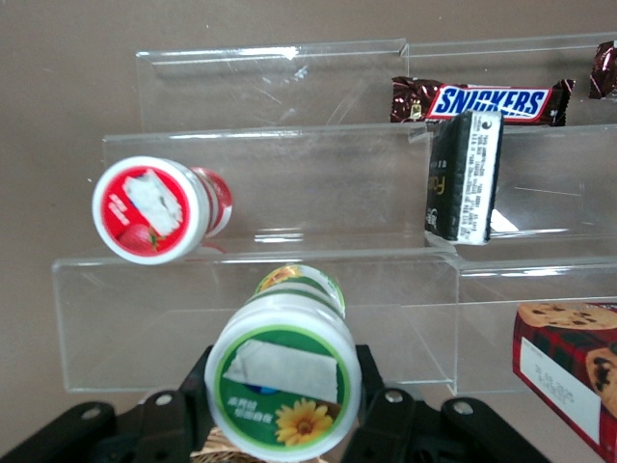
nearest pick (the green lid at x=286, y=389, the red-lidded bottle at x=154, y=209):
The green lid
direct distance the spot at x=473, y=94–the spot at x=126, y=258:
27.6 centimetres
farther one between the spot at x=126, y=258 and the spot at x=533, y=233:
The spot at x=533, y=233
